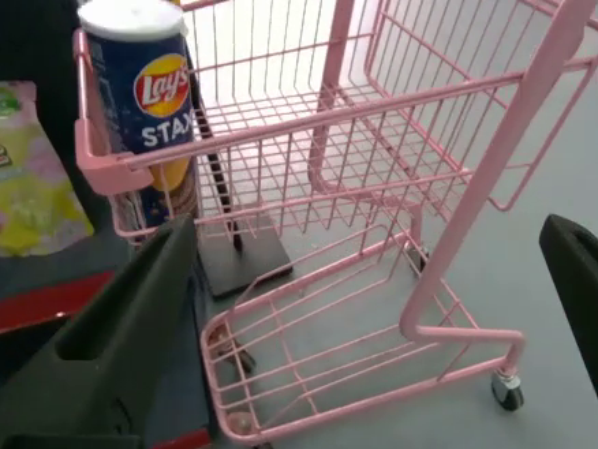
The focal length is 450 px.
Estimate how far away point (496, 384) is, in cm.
93.0
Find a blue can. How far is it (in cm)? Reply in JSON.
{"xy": [137, 47], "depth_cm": 30.4}
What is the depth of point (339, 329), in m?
1.081
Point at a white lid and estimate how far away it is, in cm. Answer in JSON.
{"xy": [131, 21], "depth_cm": 30.3}
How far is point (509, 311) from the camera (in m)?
1.125
